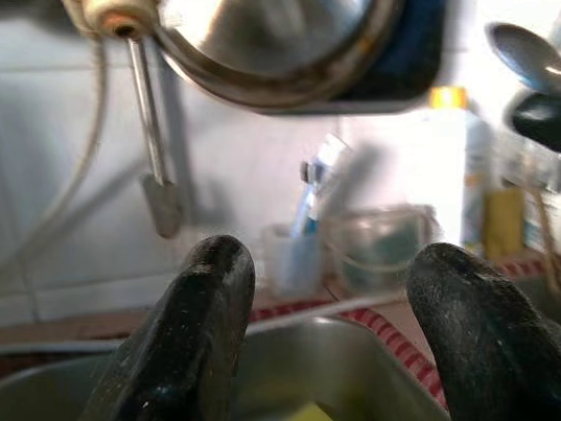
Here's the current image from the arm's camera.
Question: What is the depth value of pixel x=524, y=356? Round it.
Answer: 2 in

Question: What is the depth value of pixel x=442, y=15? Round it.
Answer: 18 in

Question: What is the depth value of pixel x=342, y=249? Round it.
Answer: 17 in

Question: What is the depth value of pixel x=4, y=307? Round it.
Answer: 18 in

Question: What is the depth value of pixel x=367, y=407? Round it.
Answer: 17 in

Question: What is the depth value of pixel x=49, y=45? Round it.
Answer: 17 in

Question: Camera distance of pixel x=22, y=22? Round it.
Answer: 17 in

